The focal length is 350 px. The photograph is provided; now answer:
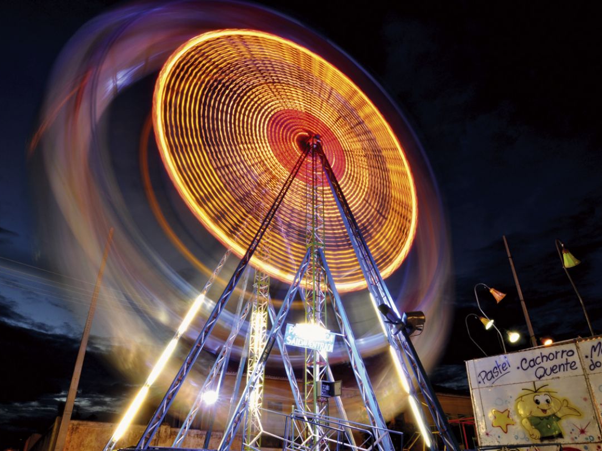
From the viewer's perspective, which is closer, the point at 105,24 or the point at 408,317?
the point at 408,317

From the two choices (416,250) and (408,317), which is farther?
(416,250)

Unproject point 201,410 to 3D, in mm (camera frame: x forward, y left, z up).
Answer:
(29608, 8284, -15446)

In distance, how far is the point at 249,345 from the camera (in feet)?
62.6

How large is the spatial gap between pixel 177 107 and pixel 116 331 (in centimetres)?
2954

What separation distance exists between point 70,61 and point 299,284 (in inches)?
457

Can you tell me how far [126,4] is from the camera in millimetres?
12615

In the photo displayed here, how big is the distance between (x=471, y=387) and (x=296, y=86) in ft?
45.8

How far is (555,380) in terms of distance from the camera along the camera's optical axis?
8.59m

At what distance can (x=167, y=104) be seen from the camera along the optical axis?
14443 millimetres

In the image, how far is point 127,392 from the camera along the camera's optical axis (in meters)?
45.4

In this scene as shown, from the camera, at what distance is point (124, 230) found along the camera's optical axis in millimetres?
22857

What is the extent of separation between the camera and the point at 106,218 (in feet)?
70.1

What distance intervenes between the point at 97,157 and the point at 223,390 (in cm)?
2217

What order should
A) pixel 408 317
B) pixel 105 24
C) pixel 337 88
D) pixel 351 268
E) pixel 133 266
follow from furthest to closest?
pixel 133 266, pixel 351 268, pixel 337 88, pixel 105 24, pixel 408 317

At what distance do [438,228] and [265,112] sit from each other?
9995 mm

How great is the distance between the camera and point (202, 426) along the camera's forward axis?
27.3m

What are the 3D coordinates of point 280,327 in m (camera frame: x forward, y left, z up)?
(12.80, 0.73, -3.69)

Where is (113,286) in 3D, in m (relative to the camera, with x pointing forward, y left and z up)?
(26.91, 14.13, -4.59)

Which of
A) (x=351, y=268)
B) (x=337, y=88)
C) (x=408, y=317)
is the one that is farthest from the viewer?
(x=351, y=268)

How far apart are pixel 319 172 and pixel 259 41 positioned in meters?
7.71

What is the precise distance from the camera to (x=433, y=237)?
1538 cm

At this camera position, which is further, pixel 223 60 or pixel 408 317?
pixel 223 60
